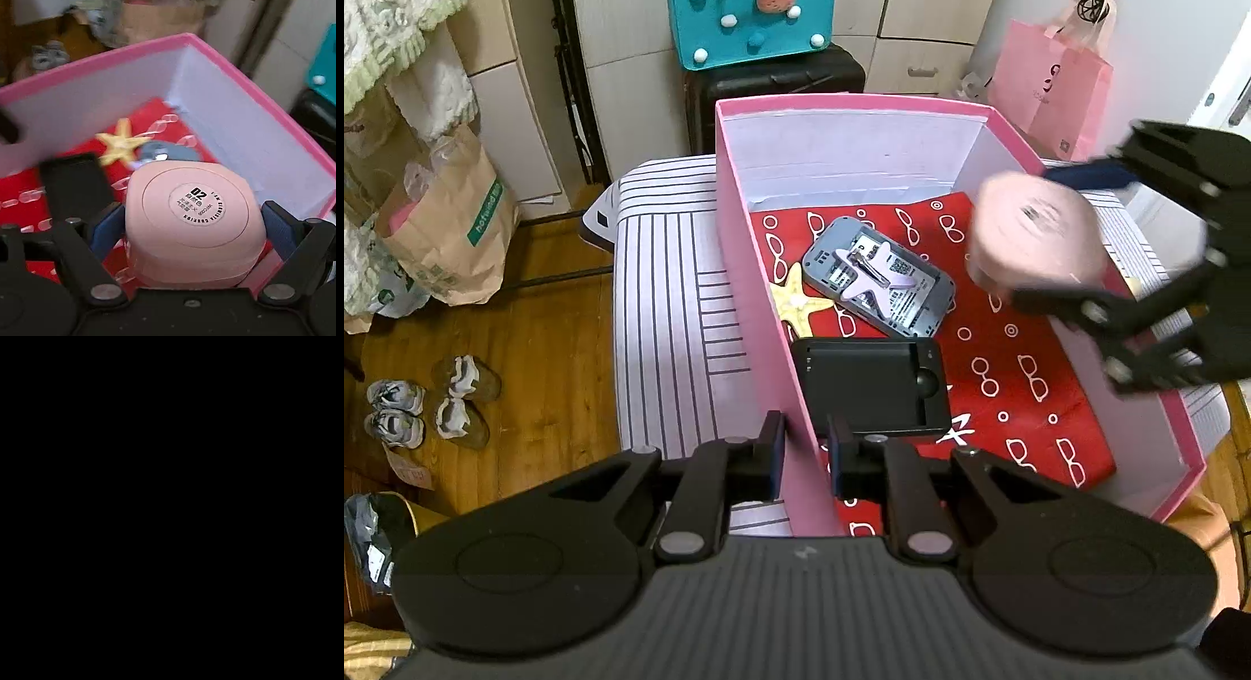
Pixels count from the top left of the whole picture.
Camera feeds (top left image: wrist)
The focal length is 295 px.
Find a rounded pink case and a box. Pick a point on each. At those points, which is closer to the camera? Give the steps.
Rounded pink case: pixel (191, 215), depth: about 12.9 cm
Box: pixel (156, 44), depth: about 26.4 cm
Compare the depths: 12.9 < 26.4
Answer: rounded pink case
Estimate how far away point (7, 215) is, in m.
0.21
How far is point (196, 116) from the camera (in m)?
0.32
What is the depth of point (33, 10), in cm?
127.1
